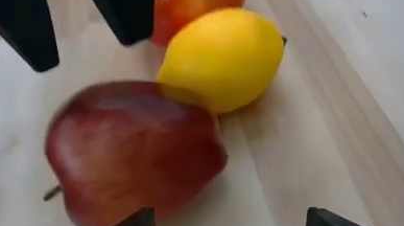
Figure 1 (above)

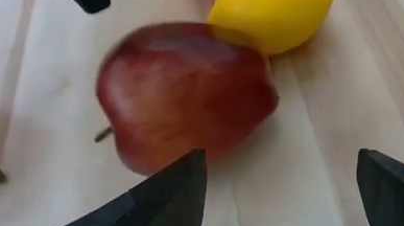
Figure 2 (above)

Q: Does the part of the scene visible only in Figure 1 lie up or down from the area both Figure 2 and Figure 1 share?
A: up
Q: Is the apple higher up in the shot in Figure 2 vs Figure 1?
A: yes
